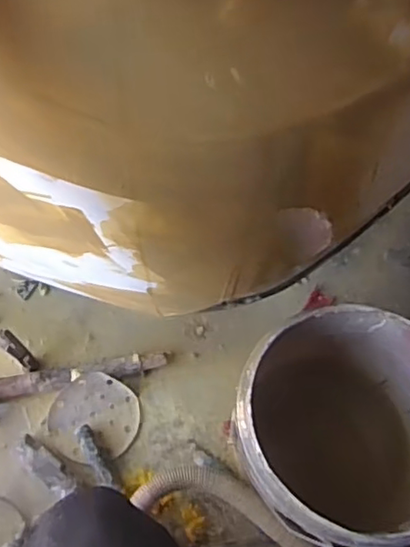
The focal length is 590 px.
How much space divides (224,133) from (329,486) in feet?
2.75

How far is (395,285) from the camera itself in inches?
41.74

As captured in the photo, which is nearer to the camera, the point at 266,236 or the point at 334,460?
the point at 266,236

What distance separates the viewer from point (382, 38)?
1.010ft

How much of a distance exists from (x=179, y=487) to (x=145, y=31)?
2.344 ft

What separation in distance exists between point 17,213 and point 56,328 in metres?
0.61

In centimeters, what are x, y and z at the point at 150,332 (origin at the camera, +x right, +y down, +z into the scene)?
(-9.4, 9.6, 98.5)

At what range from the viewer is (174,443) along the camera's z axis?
92.7 cm

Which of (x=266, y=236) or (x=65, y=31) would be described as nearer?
(x=65, y=31)

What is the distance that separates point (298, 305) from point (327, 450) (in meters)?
0.23

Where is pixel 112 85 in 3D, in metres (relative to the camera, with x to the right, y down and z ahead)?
(-0.043, -0.086, 0.262)

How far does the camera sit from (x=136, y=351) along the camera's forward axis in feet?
3.19

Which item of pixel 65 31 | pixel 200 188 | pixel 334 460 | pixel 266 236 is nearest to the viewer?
pixel 65 31

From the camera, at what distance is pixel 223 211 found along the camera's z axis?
0.35 meters

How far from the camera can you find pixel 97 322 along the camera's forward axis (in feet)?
3.23

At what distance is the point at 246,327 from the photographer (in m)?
1.00

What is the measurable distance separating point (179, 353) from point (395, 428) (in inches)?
13.66

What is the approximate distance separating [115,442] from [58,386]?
123mm

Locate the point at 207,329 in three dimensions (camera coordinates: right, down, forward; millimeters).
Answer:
(0, 90, 998)

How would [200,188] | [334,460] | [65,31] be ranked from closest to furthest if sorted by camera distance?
[65,31], [200,188], [334,460]

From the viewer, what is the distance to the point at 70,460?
0.88m

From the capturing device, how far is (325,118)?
31.6 centimetres
